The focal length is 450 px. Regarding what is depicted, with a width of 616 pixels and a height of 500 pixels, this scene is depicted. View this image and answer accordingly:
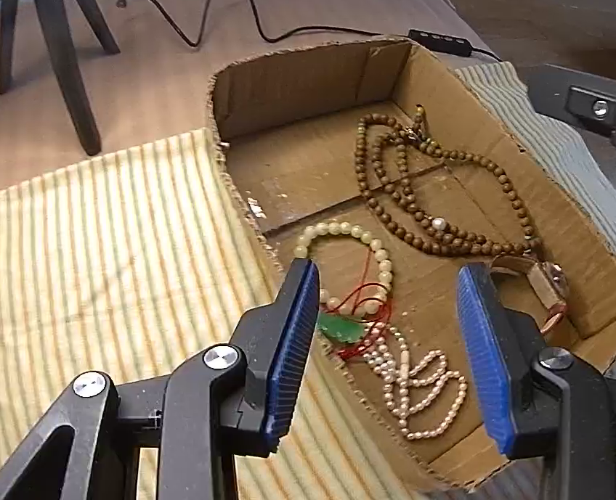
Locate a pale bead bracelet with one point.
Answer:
(362, 247)

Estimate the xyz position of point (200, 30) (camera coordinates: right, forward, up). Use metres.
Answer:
(-0.107, 0.373, 0.197)

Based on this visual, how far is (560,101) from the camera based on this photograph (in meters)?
0.13

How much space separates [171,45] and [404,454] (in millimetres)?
364

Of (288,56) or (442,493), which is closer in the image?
(442,493)

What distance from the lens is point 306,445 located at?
0.717 ft

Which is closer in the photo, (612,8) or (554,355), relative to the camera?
(554,355)

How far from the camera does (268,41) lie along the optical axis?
0.38m

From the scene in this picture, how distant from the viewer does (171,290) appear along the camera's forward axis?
0.818 feet

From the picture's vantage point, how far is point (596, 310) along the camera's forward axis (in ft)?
0.80

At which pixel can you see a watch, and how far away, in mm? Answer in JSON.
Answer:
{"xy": [551, 283], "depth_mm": 246}

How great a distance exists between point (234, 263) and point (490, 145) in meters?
0.19

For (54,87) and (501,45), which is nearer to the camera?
(54,87)

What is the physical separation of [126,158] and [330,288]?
0.16 m

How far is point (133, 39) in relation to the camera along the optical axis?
35.9 centimetres

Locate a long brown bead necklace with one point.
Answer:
(420, 196)

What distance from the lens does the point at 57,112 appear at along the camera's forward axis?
0.31 metres

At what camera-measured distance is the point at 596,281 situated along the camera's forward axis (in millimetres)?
239

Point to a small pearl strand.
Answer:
(420,392)

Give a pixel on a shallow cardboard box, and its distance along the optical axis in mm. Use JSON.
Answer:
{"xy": [311, 80], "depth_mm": 295}

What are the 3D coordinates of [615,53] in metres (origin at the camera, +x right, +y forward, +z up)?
(1.064, 1.177, 0.652)

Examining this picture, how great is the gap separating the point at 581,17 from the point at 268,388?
5.892ft
